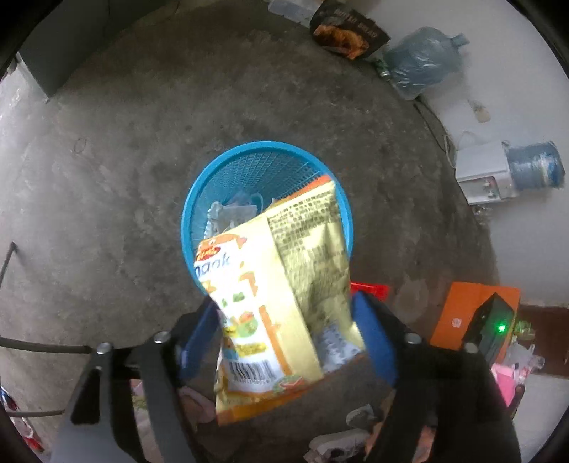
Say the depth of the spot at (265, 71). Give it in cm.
about 51.2 centimeters
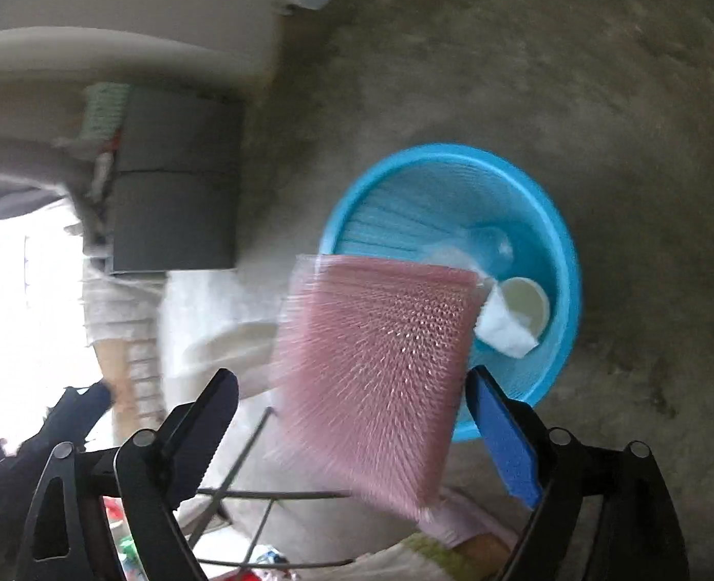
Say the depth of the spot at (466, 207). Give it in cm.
about 34.7 centimeters
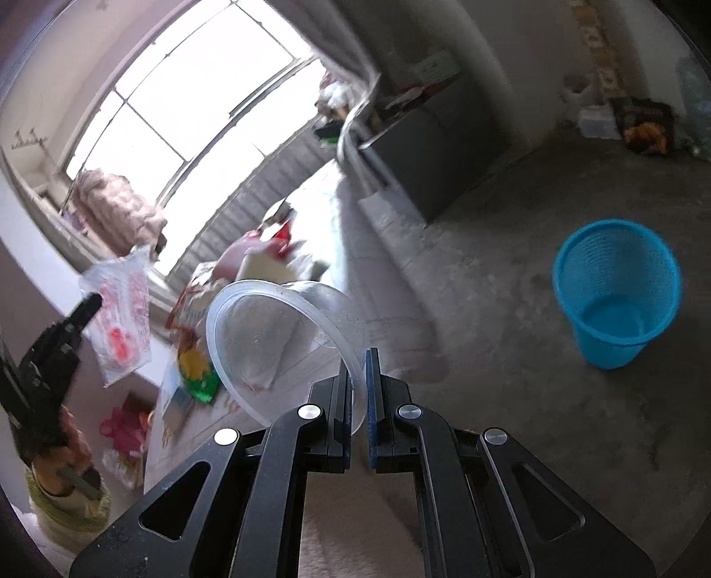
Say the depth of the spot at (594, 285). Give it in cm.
about 43.1 centimeters
